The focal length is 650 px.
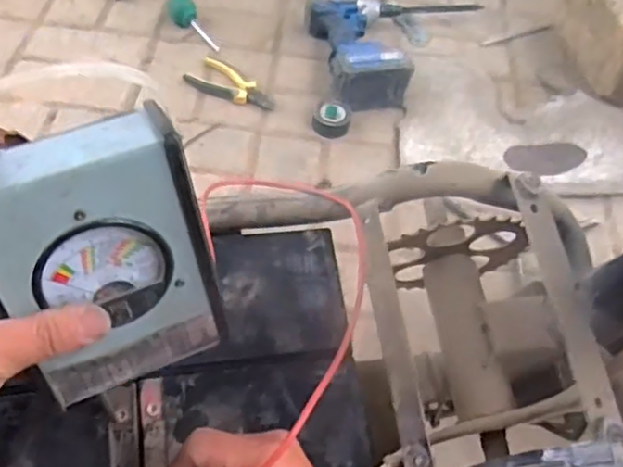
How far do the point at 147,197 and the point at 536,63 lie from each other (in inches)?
37.27

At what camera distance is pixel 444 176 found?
447 millimetres

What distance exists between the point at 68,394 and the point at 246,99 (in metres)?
0.683

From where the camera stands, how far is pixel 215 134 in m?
0.932

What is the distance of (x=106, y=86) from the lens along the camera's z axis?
3.106 ft

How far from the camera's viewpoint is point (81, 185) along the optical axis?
29.0cm

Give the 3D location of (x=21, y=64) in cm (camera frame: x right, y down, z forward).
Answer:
(-45.5, -26.6, 100.2)

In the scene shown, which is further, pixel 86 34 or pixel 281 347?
pixel 86 34

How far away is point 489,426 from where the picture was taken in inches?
16.40

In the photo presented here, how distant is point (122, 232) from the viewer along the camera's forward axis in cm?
31.8

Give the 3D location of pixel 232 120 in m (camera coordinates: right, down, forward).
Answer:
(-0.118, -0.166, 0.955)

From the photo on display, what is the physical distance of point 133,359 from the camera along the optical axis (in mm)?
355

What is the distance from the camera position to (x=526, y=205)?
0.442 meters

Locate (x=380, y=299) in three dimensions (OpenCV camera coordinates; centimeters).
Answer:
(4.5, 4.3, 42.4)

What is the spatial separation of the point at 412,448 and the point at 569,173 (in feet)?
2.127

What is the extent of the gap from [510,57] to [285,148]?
444mm

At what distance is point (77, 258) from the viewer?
314mm

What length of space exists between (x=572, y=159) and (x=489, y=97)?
17.0 centimetres

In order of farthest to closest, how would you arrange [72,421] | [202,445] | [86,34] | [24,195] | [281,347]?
[86,34] > [281,347] > [72,421] > [202,445] > [24,195]

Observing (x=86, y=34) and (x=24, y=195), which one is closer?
(x=24, y=195)

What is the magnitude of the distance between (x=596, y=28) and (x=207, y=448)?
0.933 metres

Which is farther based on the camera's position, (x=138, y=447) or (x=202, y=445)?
(x=138, y=447)

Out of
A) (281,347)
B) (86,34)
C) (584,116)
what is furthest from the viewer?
(86,34)
